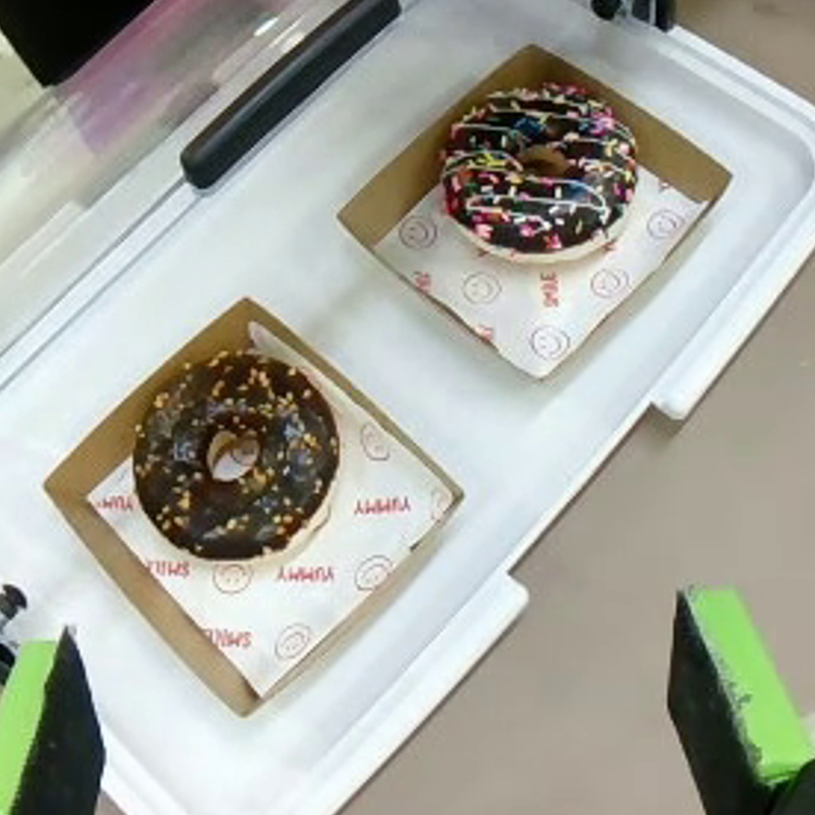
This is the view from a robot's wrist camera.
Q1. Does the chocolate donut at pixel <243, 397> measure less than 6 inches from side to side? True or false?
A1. true

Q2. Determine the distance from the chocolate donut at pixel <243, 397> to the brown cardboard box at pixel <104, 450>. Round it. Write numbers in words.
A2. three inches

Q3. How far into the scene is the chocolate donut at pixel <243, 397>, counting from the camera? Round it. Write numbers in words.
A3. eighteen inches

